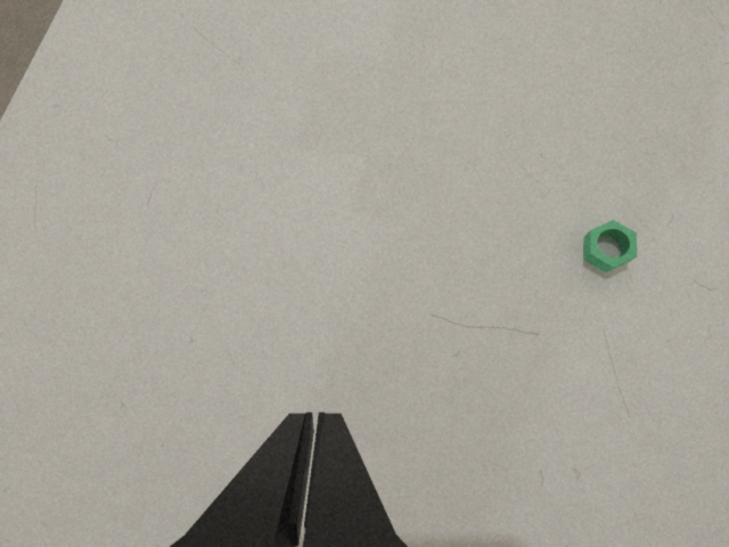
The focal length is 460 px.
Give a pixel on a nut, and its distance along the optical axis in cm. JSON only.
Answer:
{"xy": [615, 234], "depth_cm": 13.9}

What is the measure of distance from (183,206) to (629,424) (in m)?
0.16

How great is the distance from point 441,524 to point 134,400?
0.10 metres

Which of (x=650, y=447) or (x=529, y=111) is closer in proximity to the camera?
(x=650, y=447)

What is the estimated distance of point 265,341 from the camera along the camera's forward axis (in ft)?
0.49

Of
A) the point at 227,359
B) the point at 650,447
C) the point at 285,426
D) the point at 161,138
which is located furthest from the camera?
the point at 161,138

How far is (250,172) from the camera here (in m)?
0.17

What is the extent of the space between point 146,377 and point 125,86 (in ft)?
0.38

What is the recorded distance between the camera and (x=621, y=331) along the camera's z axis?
0.14m

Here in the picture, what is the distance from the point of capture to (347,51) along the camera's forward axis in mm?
173

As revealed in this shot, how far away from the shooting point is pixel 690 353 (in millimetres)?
131

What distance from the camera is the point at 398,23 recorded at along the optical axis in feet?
0.57

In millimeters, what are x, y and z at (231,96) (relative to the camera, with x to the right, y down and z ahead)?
(-51, -68, 175)

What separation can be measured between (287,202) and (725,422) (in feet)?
0.48

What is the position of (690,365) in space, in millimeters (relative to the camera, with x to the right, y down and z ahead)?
(93, 26, 131)

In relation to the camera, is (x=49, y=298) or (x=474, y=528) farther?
(x=49, y=298)

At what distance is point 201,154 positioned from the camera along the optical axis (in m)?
0.17

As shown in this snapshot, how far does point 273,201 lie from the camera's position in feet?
0.53
